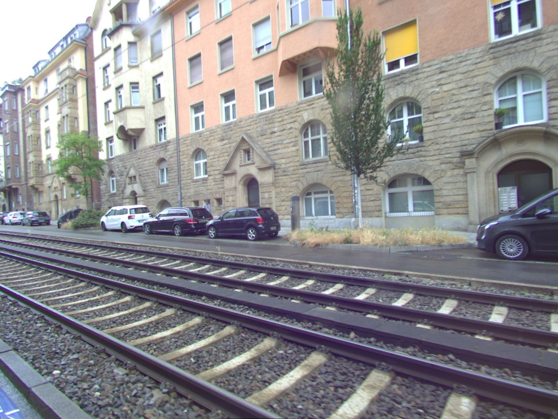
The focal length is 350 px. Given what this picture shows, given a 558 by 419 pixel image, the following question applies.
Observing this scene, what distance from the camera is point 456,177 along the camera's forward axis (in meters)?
14.2

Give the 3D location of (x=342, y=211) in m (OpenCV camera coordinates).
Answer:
(3.08, 0.08, 17.26)

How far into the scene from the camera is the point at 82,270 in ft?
29.0

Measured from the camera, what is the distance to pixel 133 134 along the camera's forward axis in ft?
92.6

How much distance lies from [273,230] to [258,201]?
6.55 metres

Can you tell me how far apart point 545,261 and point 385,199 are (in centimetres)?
779

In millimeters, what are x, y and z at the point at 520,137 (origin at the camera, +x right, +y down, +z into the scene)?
(8642, -2506, 12956)

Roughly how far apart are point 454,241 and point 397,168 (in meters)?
4.95

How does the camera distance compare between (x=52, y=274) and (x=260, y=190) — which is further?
(x=260, y=190)

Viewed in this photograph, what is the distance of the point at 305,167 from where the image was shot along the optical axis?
1852cm

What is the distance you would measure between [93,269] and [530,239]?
10.9 m

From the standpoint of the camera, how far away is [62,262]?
977cm

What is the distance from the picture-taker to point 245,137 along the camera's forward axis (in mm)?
20694

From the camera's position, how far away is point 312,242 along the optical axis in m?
12.7

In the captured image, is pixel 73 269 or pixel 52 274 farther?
pixel 73 269

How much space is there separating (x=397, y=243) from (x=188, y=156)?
1745 centimetres

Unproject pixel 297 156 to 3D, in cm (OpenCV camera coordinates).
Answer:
(98, -277, 1882)

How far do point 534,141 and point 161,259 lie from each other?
13336 mm

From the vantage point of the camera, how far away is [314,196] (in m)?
18.9

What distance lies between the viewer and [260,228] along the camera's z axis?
14700 mm

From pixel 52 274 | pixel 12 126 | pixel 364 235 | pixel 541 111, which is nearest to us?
pixel 52 274

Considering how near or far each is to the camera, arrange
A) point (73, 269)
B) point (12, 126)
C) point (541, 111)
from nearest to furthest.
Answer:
point (73, 269) < point (541, 111) < point (12, 126)

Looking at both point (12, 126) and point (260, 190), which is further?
point (12, 126)
